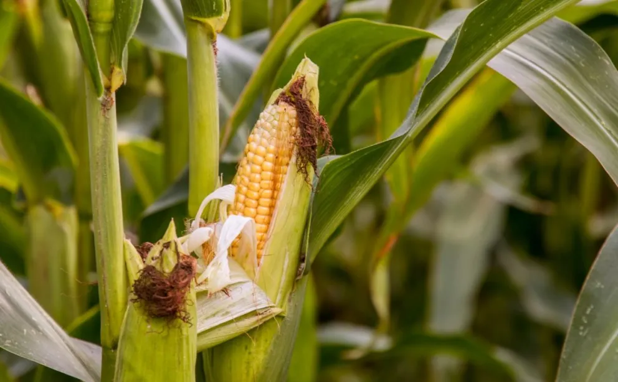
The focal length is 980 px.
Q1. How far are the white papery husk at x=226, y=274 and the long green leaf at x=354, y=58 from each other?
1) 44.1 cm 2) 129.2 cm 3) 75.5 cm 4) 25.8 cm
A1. 4) 25.8 cm

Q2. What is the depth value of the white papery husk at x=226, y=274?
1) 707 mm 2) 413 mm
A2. 1) 707 mm

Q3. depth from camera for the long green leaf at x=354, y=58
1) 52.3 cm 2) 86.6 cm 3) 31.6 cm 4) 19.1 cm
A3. 2) 86.6 cm

